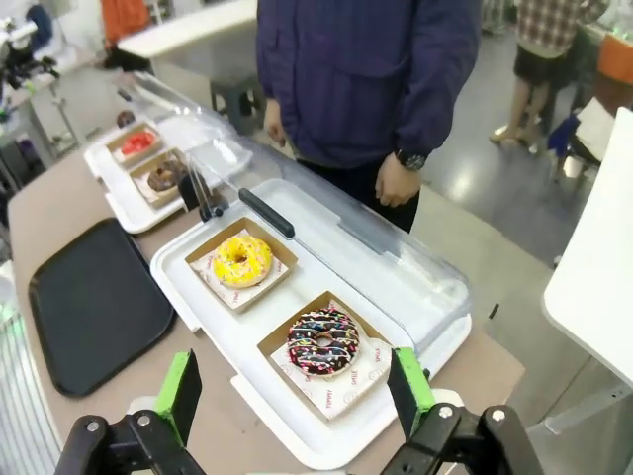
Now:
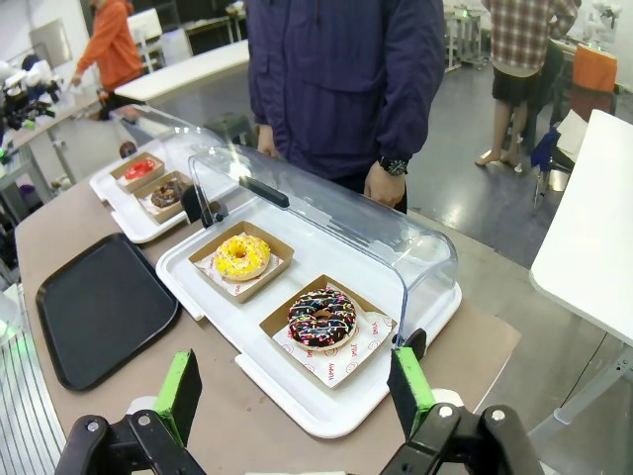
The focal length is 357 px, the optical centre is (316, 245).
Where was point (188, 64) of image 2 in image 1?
[196, 19]
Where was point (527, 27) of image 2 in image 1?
[557, 7]
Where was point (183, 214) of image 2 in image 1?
[181, 202]
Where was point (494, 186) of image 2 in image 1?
[507, 165]
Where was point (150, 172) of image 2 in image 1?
[148, 147]
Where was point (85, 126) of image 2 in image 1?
[89, 74]
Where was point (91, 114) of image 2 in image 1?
[96, 63]
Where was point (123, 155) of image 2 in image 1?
[120, 125]
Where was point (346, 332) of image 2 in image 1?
[348, 361]
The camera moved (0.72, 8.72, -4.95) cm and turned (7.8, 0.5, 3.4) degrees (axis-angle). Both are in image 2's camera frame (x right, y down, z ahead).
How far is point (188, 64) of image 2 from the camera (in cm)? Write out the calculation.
In image 1: (196, 19)
Lens distortion: too large to triangulate
Depth by eye ~ 200.8 cm
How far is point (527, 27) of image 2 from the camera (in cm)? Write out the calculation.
In image 1: (557, 7)
Lens distortion: too large to triangulate
Depth by eye ~ 156.8 cm
